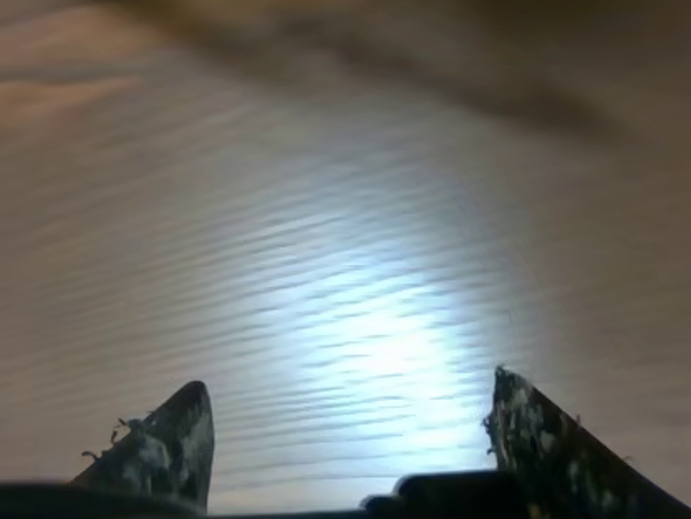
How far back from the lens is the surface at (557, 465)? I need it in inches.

Estimated at 2.8 in.

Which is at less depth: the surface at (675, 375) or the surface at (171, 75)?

The nearer one is the surface at (171, 75).

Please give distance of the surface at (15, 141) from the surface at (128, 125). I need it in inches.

About 1.6 in apart.

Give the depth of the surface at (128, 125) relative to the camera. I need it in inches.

Estimated at 6.5 in.

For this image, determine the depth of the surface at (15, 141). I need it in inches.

Depth: 6.8 in.

